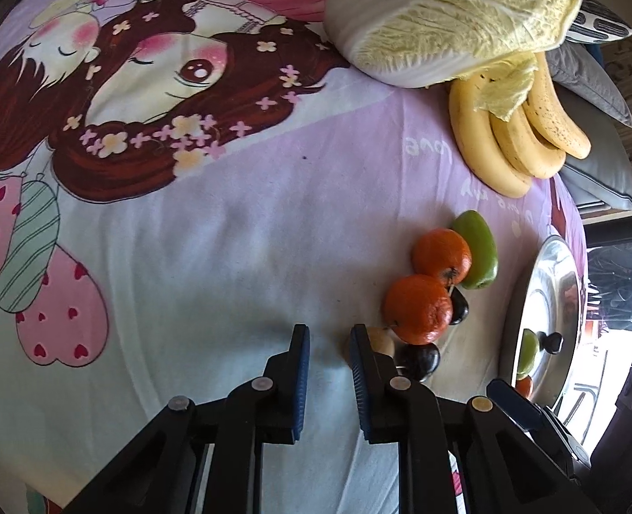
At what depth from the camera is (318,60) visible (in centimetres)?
15.5

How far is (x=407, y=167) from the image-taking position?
16.8 centimetres

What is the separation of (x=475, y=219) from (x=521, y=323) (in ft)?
0.326

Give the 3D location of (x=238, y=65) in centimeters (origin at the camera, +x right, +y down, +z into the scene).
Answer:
(-4.9, -11.9, 13.2)

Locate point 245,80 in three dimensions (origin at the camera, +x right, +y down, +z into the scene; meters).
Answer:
(-0.043, -0.106, 0.134)

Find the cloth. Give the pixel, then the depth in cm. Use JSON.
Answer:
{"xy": [152, 233], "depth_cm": 11.1}

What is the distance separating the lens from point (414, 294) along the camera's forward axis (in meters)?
0.140

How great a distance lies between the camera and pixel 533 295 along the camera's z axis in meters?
0.237

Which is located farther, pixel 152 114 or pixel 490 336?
pixel 490 336

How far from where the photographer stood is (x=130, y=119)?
0.357 feet

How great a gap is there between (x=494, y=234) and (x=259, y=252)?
8.10 inches

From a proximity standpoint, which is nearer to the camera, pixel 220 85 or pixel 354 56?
pixel 220 85

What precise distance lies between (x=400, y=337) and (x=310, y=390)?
0.199ft

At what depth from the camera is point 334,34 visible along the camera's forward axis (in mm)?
141

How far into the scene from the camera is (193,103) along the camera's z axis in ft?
0.402

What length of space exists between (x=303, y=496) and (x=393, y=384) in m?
0.119

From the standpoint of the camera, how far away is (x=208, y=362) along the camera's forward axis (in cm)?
11.5

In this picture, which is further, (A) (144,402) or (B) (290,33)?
(B) (290,33)

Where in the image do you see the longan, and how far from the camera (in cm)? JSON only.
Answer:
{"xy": [382, 343], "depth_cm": 13.5}
